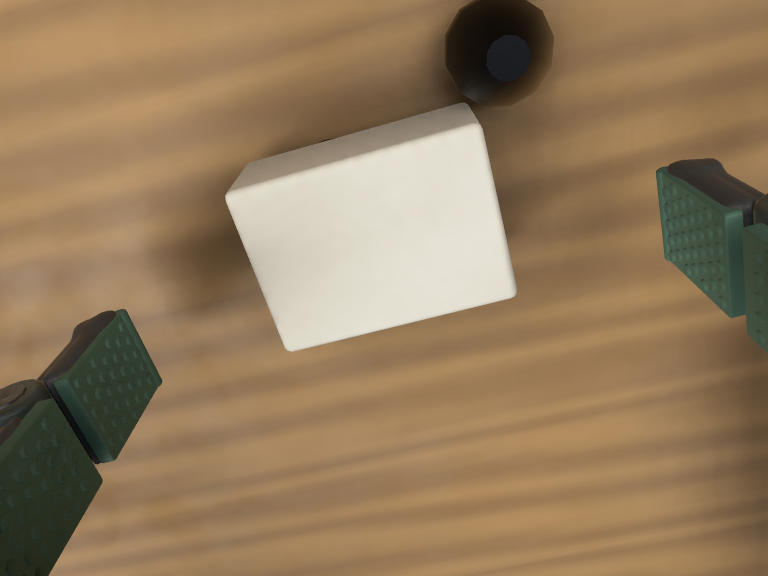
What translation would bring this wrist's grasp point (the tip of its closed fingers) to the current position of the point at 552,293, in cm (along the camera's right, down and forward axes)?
(4.9, 0.3, 2.5)

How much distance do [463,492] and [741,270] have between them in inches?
5.15

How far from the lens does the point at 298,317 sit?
0.161 meters

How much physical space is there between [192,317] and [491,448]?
10.7 centimetres

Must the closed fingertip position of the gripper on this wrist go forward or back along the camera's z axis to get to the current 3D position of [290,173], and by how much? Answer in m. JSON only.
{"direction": "back", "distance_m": 0.023}

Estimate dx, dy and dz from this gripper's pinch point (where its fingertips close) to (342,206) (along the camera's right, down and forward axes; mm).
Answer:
(-11, -17, -22)

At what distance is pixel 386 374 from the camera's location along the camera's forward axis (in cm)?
20.8

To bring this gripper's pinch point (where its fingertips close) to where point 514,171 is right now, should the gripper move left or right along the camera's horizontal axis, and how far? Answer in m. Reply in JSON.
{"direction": "right", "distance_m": 0.034}

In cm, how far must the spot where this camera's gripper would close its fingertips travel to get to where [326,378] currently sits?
5.3

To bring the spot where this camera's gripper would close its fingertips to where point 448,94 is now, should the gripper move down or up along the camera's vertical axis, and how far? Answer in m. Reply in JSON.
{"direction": "up", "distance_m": 0.049}

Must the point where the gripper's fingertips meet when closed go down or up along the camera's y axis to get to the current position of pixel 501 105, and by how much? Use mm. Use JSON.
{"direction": "up", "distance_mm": 44}

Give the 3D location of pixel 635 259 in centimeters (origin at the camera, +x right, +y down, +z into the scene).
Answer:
(7.3, -0.8, 19.1)

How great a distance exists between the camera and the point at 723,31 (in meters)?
0.164

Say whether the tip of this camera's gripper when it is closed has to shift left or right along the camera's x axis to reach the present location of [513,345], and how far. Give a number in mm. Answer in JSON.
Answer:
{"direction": "right", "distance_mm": 39}

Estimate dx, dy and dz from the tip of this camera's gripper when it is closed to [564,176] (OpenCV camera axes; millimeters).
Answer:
(48, -29, 10)

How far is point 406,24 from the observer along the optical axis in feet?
0.537

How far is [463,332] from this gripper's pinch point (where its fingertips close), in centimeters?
4.2

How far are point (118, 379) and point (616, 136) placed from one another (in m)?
0.143

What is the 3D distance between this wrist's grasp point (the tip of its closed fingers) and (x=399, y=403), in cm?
5.8

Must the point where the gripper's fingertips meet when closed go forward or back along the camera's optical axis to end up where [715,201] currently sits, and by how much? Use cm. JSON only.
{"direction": "back", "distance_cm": 3.8}
